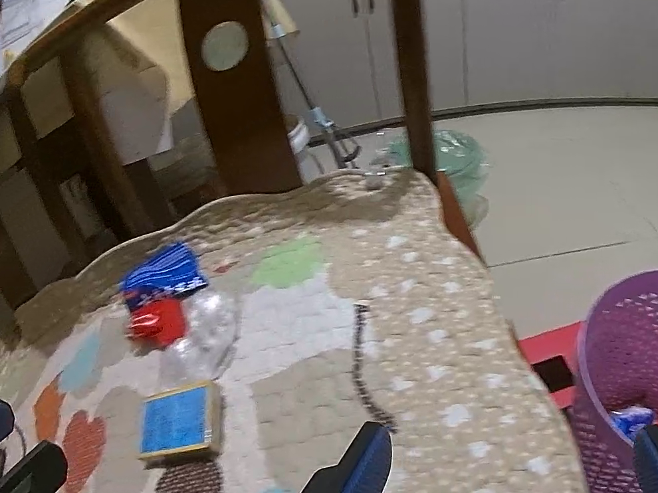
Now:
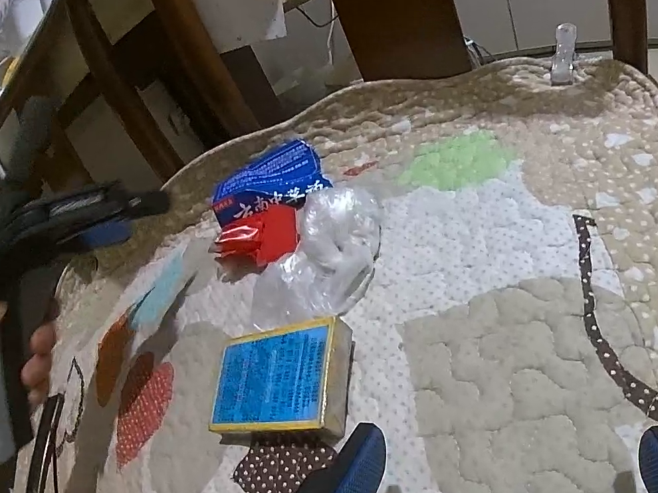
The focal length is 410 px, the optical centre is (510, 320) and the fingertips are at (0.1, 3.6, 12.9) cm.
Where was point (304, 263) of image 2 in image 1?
[191, 345]
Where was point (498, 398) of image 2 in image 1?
[305, 424]
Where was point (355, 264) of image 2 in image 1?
[222, 345]
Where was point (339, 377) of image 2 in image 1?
[216, 418]
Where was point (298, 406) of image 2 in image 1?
[193, 436]
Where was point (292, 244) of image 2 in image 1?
[182, 330]
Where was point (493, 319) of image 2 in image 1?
[302, 378]
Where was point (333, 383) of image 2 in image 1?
[213, 422]
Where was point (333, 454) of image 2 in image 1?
[216, 465]
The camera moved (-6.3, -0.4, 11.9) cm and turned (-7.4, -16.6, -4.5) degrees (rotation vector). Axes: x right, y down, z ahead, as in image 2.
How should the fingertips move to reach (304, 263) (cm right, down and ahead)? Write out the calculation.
Same point in image 1: (191, 345)
Lens distortion: too large to triangulate
Estimated depth ≈ 20.0 cm
Right of the camera ≈ -11.1 cm
Down from the camera ≈ -3.1 cm
Offset = (right, down, depth) - fingertips = (-11.1, -3.1, 20.0) - (0.1, 3.6, 12.9) = (-11.2, -6.7, 7.1) cm
Between the fingers? no
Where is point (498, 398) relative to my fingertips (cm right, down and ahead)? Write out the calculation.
Same point in image 1: (305, 424)
Lens distortion: too large to triangulate
Estimated depth ≈ 16.7 cm
Right of the camera = (x - centre x) · depth / focal length = (498 - 510) · 16.7 / 410 = -0.5 cm
Down from the camera = (y - centre y) · depth / focal length = (398 - 320) · 16.7 / 410 = 3.2 cm
Offset = (right, down, depth) - fingertips = (-0.5, 3.2, 16.7) - (0.1, 3.6, 12.9) = (-0.6, -0.4, 3.8) cm
Between the fingers? no
